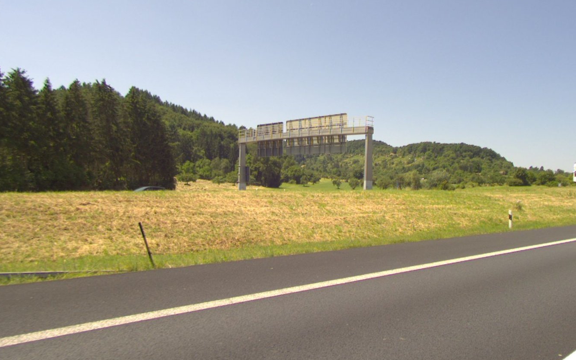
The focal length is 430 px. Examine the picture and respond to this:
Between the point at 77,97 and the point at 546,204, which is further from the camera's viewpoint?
the point at 77,97

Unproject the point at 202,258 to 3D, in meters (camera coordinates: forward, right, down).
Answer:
(10.23, -2.06, 1.83)

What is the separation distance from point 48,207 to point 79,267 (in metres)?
6.02

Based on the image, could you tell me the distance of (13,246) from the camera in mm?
10579

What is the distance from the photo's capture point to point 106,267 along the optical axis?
8813 mm

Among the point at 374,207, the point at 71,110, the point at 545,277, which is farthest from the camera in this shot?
the point at 71,110

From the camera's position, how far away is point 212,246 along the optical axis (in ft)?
44.6

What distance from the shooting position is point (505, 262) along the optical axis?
9.93m

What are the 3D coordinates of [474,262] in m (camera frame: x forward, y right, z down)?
(9.95, 4.32, 1.84)

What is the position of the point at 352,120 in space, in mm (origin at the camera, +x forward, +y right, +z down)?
(43582, 6502, -5774)

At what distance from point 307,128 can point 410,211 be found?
2607 centimetres

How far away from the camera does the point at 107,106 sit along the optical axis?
7839cm

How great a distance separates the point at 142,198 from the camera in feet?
55.9

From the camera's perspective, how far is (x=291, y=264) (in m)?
9.34

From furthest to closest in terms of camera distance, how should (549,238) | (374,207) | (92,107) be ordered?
(92,107) → (374,207) → (549,238)

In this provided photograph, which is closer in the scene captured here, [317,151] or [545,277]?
[545,277]

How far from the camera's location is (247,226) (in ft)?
52.8

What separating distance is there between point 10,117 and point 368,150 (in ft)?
162

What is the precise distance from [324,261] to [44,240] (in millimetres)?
7597

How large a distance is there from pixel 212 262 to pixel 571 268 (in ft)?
25.7

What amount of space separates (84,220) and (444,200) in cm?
2563

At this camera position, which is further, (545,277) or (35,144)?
(35,144)

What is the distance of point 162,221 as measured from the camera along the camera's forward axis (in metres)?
14.6
